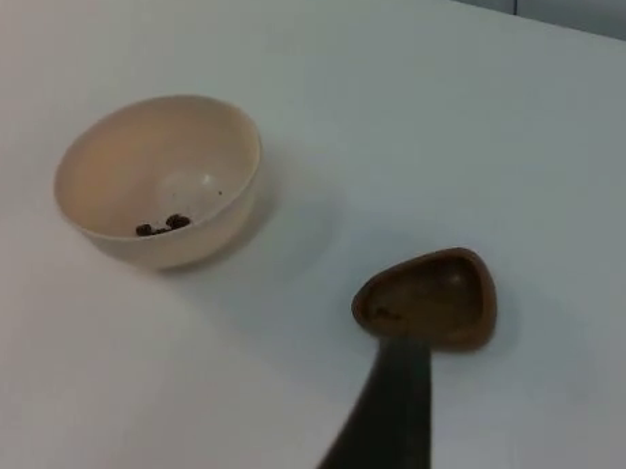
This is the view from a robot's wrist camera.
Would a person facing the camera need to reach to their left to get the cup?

Yes

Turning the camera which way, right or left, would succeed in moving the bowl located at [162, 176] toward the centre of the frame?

Left

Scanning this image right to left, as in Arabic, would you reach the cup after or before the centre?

Before

